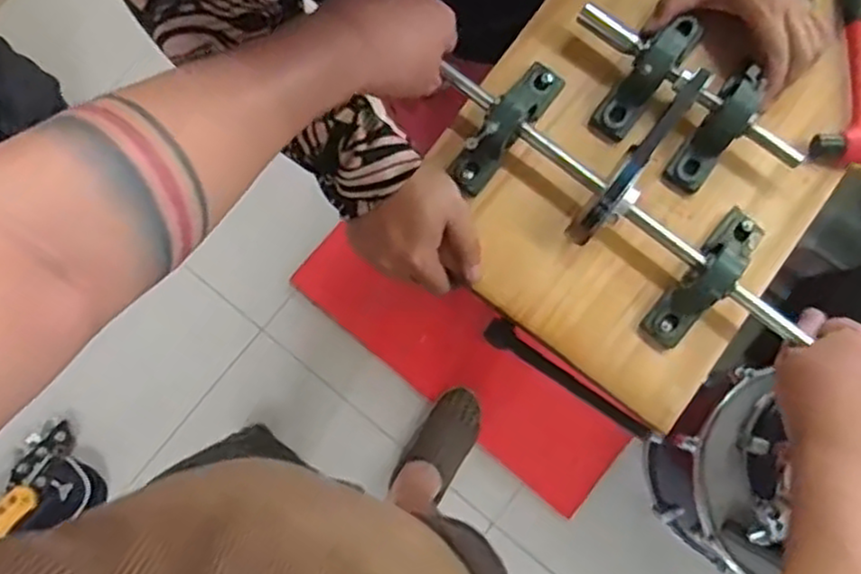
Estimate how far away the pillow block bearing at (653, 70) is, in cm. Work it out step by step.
Edge pixels: (692, 15), (606, 137)
Actual size ≈ 12.0 cm
Size in the image = √((692 − 606)² + (137 − 15)²) = 149 px
Focal length ≈ 720 px
Depth = focal length × actual size / size in the image = 720 × 12.0 / 149 = 58.0 cm
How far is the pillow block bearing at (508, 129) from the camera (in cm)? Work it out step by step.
Edge pixels: (548, 67), (456, 183)
Actual size ≈ 11.7 cm
Size in the image = √((548 − 456)² + (183 − 67)²) = 148 px
Depth = focal length × actual size / size in the image = 720 × 11.7 / 148 = 56.9 cm
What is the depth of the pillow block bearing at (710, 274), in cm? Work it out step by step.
Edge pixels: (755, 222), (655, 346)
Actual size ≈ 12.3 cm
Size in the image = √((755 − 655)² + (346 − 222)²) = 159 px
Depth = focal length × actual size / size in the image = 720 × 12.3 / 159 = 55.7 cm
